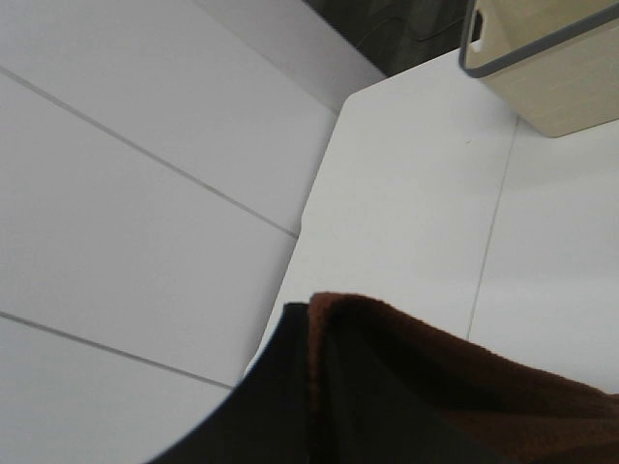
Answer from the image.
Question: How much more distant than the spot at column 125, row 197 is the spot at column 297, row 188, in centimeters? Format: JSON
Answer: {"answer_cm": 29.4}

Question: How much more distant than the spot at column 501, row 143 is the spot at column 156, row 289, in centimeters? Format: JSON
Answer: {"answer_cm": 17.5}

Question: How much more distant than the spot at column 408, row 290 is the spot at column 178, row 417, in centimeters? Format: JSON
Answer: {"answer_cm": 16.6}

Question: Any idea how far the spot at column 127, row 405 is from the spot at column 178, row 417, in centimeters? Format: JSON
Answer: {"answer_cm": 11.7}

Question: If I'm looking through this camera, how far away is the spot at column 127, row 405, in centimeters? Format: JSON
Answer: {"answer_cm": 97.7}

Question: Can you estimate how far the spot at column 156, row 289 is from the spot at column 408, row 290, in centimeters? Format: JSON
Answer: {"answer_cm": 54.1}

